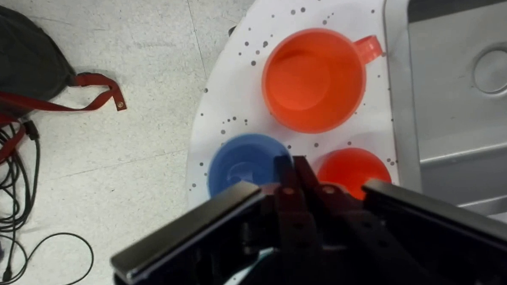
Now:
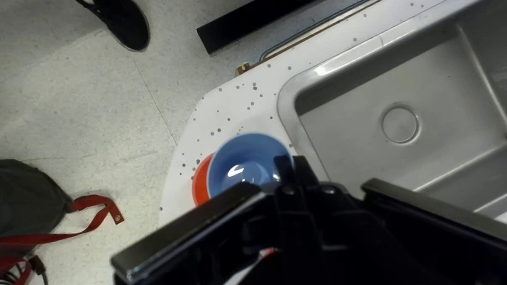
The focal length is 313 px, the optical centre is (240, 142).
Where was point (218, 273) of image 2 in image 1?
on the gripper
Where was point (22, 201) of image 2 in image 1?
[23, 58]
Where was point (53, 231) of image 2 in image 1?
[51, 100]
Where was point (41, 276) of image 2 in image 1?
[34, 142]
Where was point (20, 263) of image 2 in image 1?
[14, 124]
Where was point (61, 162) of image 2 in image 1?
[69, 29]
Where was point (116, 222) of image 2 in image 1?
[118, 108]
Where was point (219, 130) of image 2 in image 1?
[302, 9]
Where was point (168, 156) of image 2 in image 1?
[186, 53]
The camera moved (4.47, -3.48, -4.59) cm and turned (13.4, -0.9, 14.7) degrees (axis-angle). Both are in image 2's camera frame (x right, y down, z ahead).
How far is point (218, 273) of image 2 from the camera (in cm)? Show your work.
In image 1: it moves with the camera, so can't triangulate
Estimated depth: about 10.7 cm
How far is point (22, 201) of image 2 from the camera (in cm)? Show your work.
In image 1: (23, 58)
Lens distortion: small
With the camera's turn undone = (23, 58) rotated by (-13.4, 0.9, -14.7) degrees = (29, 188)
Parallax in y = 188 - 201 = -13 px
Pixels from centre = 188 - 142 = 46 px
Depth = (focal length * move down - pixels from centre * move ahead) / parallax = (313 * (-3.48) - 46 * (-4.59)) / (-13) = (-1089.24 - (-211.14)) / (-13) = -878.1 / (-13) = 67.5 cm
